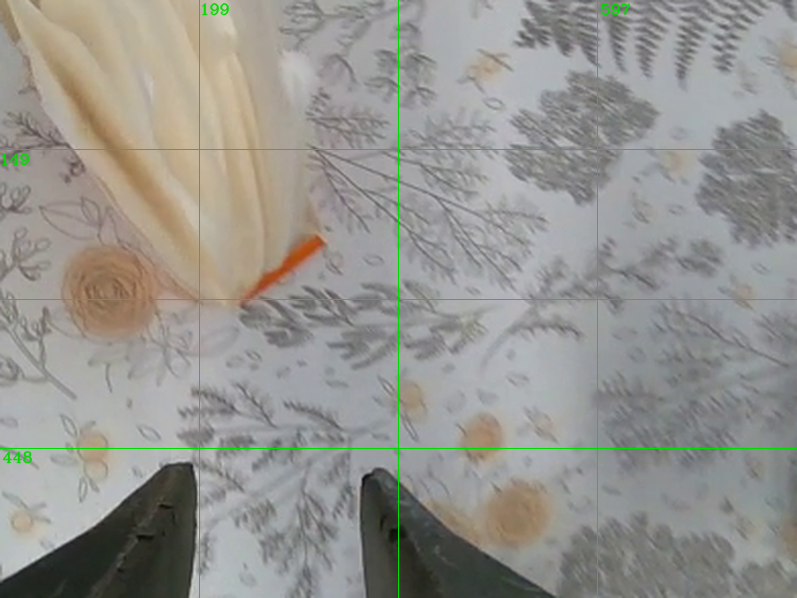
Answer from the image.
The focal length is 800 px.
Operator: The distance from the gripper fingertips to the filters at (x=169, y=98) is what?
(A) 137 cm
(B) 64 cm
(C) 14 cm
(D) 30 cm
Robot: (C) 14 cm
